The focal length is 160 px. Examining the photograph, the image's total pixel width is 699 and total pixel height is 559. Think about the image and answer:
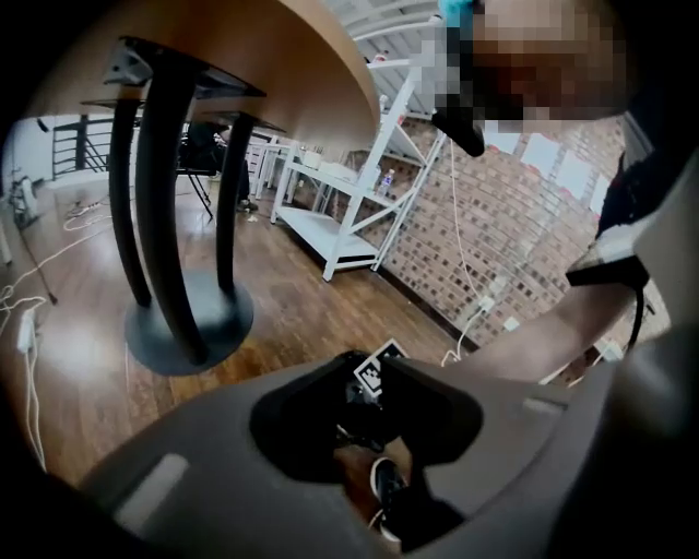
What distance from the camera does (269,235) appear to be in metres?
1.29

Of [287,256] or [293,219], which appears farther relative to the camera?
[293,219]

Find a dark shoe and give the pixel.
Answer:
(384,482)

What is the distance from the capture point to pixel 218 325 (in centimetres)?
52.8

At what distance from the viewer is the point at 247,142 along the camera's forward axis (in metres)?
0.41

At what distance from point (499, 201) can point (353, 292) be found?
115.0cm

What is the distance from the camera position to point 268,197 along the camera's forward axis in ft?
7.31

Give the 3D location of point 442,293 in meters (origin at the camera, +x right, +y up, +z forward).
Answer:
(0.653, -0.106, 1.148)

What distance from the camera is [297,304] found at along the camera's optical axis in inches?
32.25

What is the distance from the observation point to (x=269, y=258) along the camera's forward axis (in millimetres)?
1034

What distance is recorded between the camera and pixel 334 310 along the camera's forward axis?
0.89m

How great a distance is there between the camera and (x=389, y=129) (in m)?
0.62

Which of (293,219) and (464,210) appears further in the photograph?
(293,219)

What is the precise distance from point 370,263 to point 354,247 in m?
0.22

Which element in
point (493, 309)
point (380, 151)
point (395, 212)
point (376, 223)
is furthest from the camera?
point (376, 223)

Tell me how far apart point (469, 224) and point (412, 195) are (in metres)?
0.47

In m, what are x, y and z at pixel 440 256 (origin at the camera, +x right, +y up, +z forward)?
(0.622, 0.169, 1.121)

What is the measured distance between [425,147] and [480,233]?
780 mm
